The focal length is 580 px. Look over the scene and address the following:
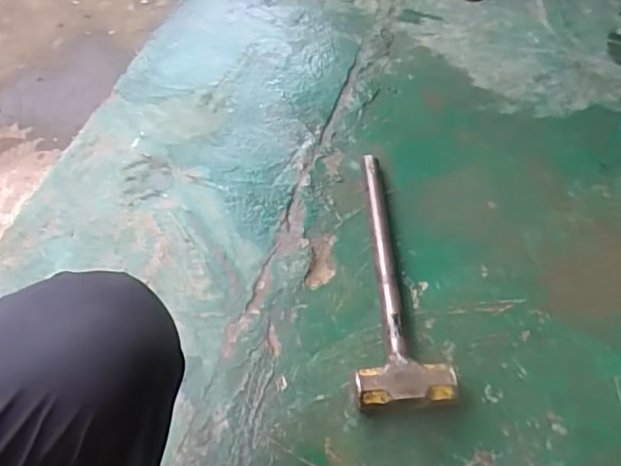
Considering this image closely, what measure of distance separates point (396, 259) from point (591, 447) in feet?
0.993

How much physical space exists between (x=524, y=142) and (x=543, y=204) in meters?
0.117

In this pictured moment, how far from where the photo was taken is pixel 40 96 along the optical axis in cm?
105.9

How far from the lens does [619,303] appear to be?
2.493 ft

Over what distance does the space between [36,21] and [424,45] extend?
0.768 m

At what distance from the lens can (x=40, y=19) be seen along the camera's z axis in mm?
1133

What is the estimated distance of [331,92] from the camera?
3.074 ft

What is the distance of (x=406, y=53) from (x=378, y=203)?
0.317 meters

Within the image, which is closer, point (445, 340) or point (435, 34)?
point (445, 340)

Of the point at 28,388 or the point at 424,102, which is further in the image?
the point at 424,102

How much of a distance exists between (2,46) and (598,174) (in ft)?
3.510

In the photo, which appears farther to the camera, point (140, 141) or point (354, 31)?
point (354, 31)

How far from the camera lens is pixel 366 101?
3.071ft

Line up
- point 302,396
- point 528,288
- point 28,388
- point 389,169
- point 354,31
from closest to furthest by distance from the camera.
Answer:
point 28,388, point 302,396, point 528,288, point 389,169, point 354,31

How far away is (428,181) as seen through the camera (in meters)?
0.868

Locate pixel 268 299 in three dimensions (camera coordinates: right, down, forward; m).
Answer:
(-0.056, 0.085, 0.762)

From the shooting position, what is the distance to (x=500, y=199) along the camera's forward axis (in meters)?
0.843

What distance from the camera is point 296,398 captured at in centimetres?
70.0

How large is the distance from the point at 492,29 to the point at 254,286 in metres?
0.629

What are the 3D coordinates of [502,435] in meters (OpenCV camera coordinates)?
(0.214, 0.226, 0.684)

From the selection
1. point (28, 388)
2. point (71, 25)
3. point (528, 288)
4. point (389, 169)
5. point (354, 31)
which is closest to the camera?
point (28, 388)

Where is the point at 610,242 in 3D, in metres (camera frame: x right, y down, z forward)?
(0.394, 0.011, 0.801)

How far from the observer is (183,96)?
922 millimetres
